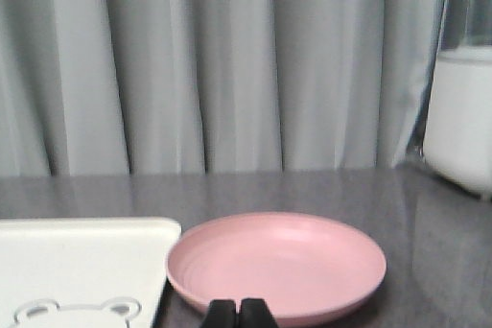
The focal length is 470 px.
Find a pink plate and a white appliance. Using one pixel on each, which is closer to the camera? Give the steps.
Pink plate: at (314, 268), depth ≈ 45.1 cm
White appliance: at (484, 136), depth ≈ 58.4 cm
Comparison: 45.1 < 58.4
Answer: pink plate
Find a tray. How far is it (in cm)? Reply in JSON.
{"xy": [45, 302], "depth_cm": 41.3}
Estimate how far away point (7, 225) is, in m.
0.562
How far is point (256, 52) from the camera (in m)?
0.718
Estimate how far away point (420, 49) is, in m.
0.724
